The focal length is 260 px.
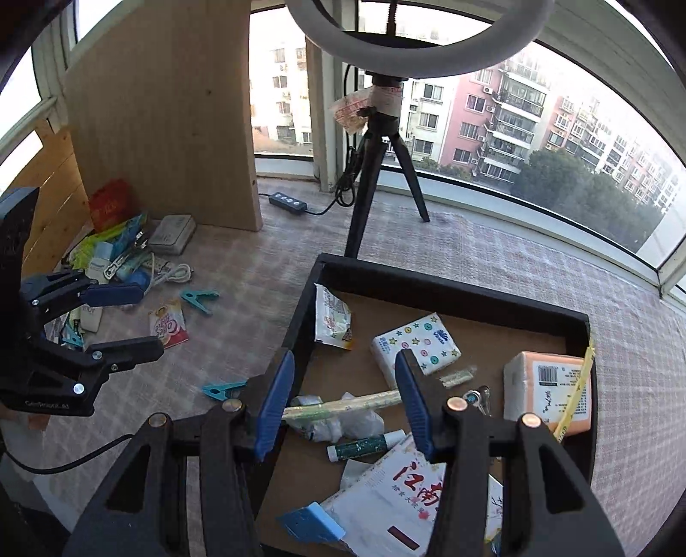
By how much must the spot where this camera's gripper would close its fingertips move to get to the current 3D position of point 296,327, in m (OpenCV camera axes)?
(-0.044, 0.001, 0.101)

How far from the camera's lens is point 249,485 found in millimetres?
155

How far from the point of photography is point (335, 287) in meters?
0.299

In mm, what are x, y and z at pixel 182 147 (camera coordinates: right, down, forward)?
(-227, -193, 281)

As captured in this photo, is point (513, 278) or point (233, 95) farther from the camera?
point (513, 278)

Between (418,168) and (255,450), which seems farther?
(418,168)

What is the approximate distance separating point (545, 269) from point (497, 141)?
214mm

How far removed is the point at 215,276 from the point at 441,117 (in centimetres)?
39.6

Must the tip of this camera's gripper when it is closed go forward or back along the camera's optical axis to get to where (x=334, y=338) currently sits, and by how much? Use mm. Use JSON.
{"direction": "forward", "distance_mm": 106}

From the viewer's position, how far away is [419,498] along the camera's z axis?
139 mm

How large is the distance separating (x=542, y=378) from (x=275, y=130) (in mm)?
514

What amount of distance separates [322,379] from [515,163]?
1.401 ft

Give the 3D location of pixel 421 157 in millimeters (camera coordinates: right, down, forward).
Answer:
(127, -210, 382)

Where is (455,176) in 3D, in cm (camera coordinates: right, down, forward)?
(18.8, -18.4, 39.0)

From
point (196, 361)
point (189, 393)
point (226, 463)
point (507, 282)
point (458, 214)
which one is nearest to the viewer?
point (226, 463)

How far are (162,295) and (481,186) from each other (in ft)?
1.726

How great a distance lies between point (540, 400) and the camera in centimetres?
17.7

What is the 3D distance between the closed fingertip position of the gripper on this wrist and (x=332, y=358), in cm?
13.6

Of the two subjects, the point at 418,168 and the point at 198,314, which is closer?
the point at 198,314

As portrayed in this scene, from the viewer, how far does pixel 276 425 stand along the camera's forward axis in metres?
0.083

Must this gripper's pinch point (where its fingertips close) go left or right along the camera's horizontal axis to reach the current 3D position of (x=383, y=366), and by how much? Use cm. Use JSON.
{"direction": "right", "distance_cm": 3.6}

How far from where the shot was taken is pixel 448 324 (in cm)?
27.7

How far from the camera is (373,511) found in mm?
138

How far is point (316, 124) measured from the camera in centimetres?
32.1

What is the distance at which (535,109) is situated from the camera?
0.800 ft

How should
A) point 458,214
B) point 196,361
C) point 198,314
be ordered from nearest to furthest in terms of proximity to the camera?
point 196,361 < point 198,314 < point 458,214

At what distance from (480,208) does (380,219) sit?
0.565 feet
